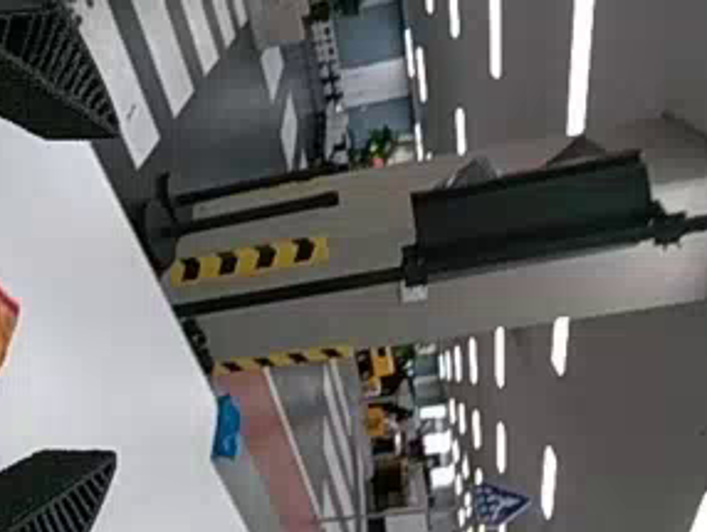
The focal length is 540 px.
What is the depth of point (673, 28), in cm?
271.5
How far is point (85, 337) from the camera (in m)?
0.534
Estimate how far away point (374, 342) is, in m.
2.831
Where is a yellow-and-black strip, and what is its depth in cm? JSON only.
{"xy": [297, 253], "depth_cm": 254.5}
